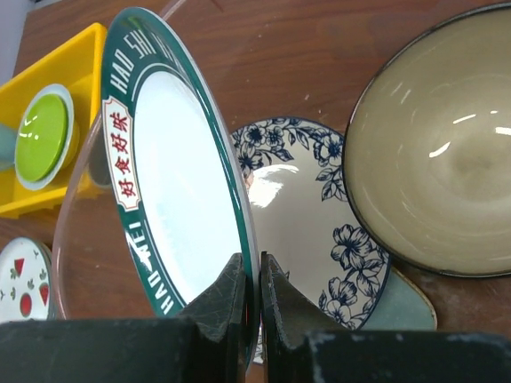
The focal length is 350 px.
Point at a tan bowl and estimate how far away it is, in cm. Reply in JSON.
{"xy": [439, 151], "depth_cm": 21.3}
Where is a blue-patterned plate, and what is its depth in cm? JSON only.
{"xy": [307, 226], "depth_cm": 30.2}
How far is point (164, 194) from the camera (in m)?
0.244
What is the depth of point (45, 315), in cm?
54.2
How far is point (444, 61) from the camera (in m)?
0.189
